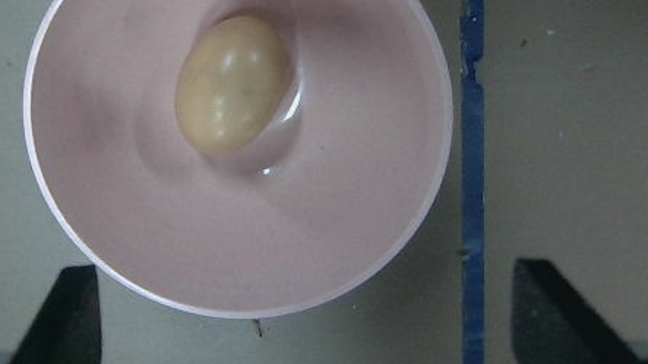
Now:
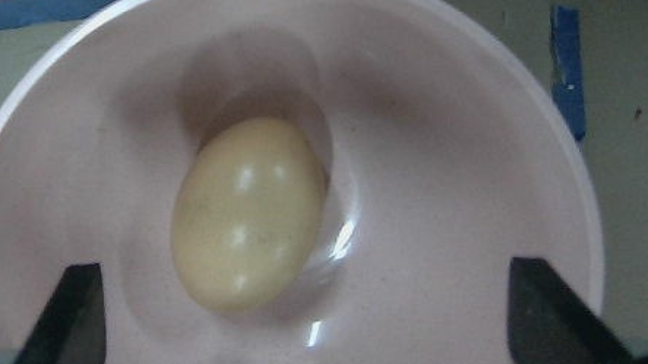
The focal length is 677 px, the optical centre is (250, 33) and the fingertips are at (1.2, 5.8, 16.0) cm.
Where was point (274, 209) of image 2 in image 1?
[248, 84]
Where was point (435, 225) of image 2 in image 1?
[359, 107]
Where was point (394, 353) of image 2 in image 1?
[321, 193]
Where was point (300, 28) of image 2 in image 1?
out of view
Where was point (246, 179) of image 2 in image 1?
[230, 60]
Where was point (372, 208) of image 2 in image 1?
[318, 93]
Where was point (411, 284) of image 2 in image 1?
[339, 147]
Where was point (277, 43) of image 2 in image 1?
out of view
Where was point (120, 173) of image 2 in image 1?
[138, 52]
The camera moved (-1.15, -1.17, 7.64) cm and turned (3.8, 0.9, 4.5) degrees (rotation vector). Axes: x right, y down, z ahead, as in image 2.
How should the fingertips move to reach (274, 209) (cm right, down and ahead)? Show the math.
Match in image 1: (248, 84)
Lens distortion: small
Corrected for the turn = (248, 84) rotated by (-3.8, -0.9, -4.5) degrees = (243, 130)
Disparity in y = 130 − 209 = -79 px
Pixels from centre = 130 − 33 = 97 px
Depth = (focal length × move down − pixels from centre × move ahead) ÷ disparity = (677 × (-1.17) − 97 × 7.64) ÷ (-79) = (-792.09 − 741.08) ÷ (-79) = -1533.17 ÷ (-79) = 19.4 cm
Right of the camera = (x − centre x) × depth ÷ focal length = (274 − 250) × 19.4 ÷ 677 = 0.7 cm
Down from the camera = (y − centre y) × depth ÷ focal length = (209 − 33) × 19.4 ÷ 677 = 5.0 cm
From the fingertips = (right, down, depth) − fingertips = (0.7, 5.0, 19.4) − (1.2, 5.8, 16.0) = (-0.5, -0.8, 3.4) cm
Would the fingertips close on that exact spot? no
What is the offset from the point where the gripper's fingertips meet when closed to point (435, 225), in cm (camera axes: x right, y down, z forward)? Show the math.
Match in image 1: (359, 107)
Lens distortion: small
Corrected for the turn = (359, 107) rotated by (-3.8, -0.9, -4.5) degrees = (356, 144)
Disparity in y = 144 − 225 = -81 px
Pixels from centre = 144 − 33 = 111 px
Depth = (focal length × move down − pixels from centre × move ahead) ÷ disparity = (677 × (-1.17) − 111 × 7.64) ÷ (-81) = (-792.09 − 848.04) ÷ (-81) = -1640.13 ÷ (-81) = 20.2 cm
Right of the camera = (x − centre x) × depth ÷ focal length = (435 − 250) × 20.2 ÷ 677 = 5.5 cm
Down from the camera = (y − centre y) × depth ÷ focal length = (225 − 33) × 20.2 ÷ 677 = 5.7 cm
From the fingertips = (right, down, depth) − fingertips = (5.5, 5.7, 20.2) − (1.2, 5.8, 16.0) = (4.3, -0.1, 4.2) cm
Would the fingertips close on that exact spot? no
